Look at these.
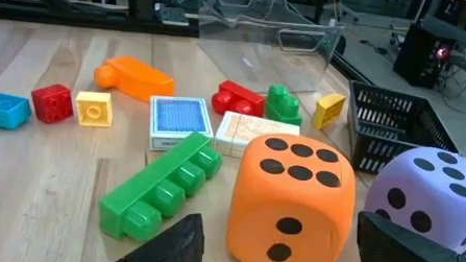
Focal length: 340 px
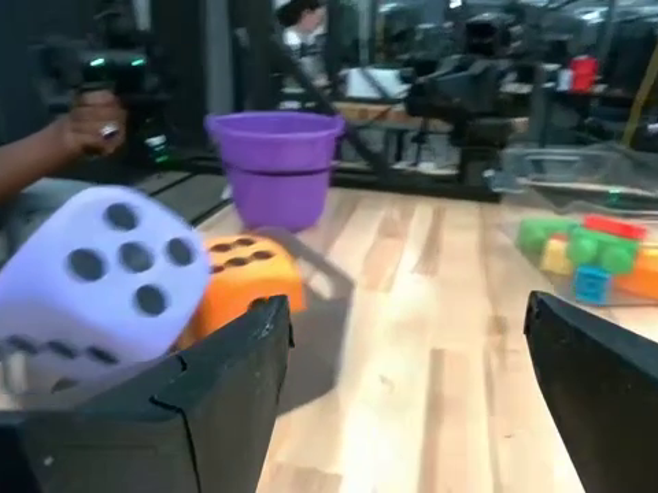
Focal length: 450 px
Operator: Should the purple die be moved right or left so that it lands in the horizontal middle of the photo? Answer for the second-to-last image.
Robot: left
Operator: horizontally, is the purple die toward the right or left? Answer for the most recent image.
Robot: left
